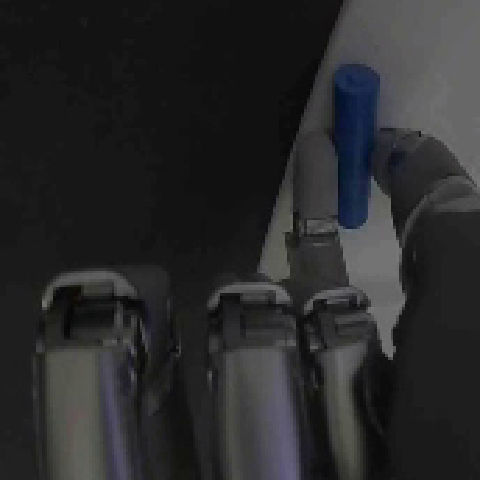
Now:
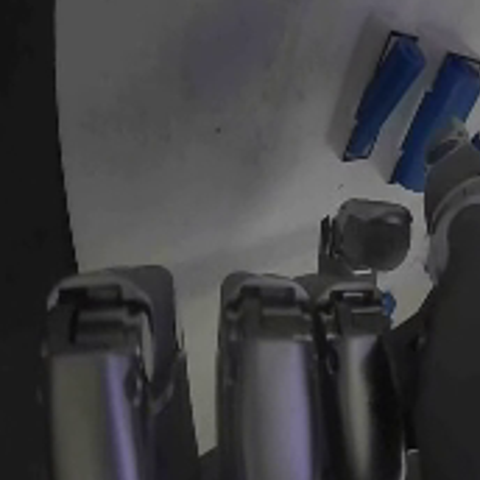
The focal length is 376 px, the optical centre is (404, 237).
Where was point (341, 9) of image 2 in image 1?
out of view
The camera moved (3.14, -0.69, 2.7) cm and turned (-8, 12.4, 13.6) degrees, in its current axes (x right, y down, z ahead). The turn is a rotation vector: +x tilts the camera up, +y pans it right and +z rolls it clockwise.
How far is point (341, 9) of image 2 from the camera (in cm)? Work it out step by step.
In image 1: out of view, so can't triangulate
Estimated depth ≈ 14.0 cm
